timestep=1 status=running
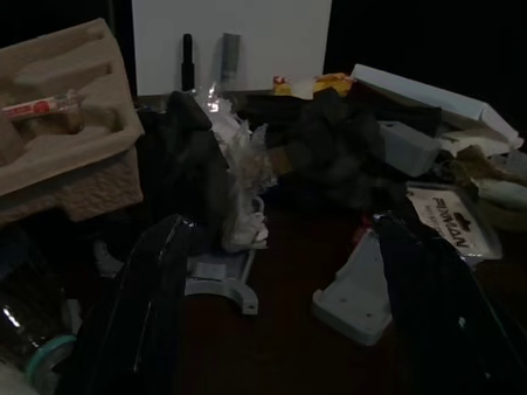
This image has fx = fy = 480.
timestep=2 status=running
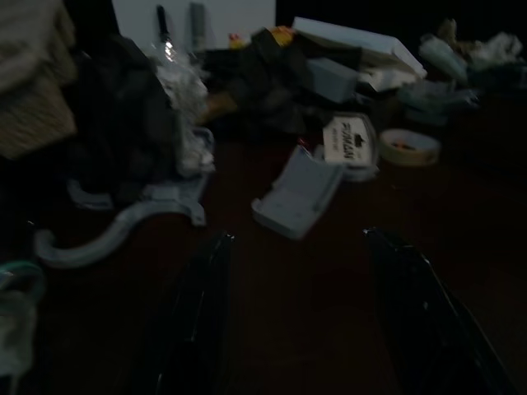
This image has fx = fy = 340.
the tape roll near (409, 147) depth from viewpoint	35.4 centimetres
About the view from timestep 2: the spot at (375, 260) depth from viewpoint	10.1 centimetres
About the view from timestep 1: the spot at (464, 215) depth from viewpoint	44.2 centimetres
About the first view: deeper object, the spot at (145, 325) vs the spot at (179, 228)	The spot at (179, 228)
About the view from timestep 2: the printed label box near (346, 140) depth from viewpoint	36.1 centimetres
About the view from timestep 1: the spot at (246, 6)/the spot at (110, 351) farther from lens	The spot at (246, 6)
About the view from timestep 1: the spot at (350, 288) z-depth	34.0 centimetres
